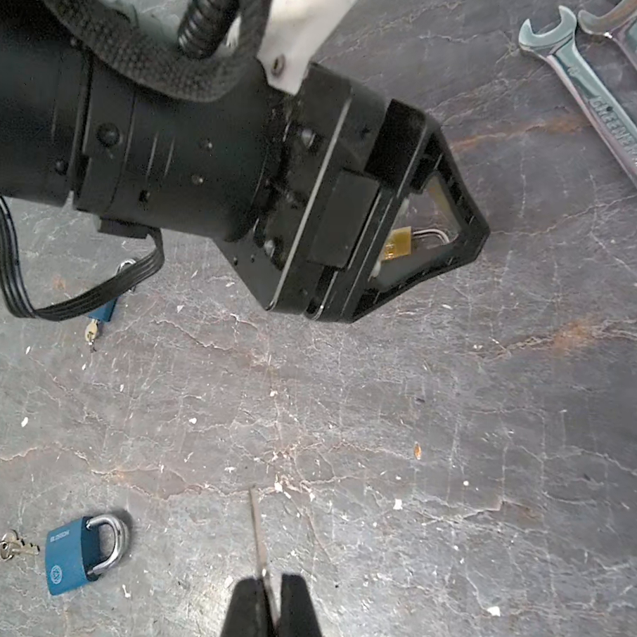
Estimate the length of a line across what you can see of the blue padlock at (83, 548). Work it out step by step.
True span ~ 3.7 cm
Endpoints: (72, 521), (96, 579)
Apparent span = sqrt((96 - 72)**2 + (579 - 521)**2) = 63 px
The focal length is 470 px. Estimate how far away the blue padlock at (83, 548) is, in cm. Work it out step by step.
Distance from the camera = focal length * true span / apparent span = 470 * 3.7 / 63 = 27.6 cm
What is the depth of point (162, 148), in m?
0.128
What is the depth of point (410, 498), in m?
0.219
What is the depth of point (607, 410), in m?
0.190
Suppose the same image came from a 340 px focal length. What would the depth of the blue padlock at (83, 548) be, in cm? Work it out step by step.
Distance from the camera = focal length * true span / apparent span = 340 * 3.7 / 63 = 20.0 cm
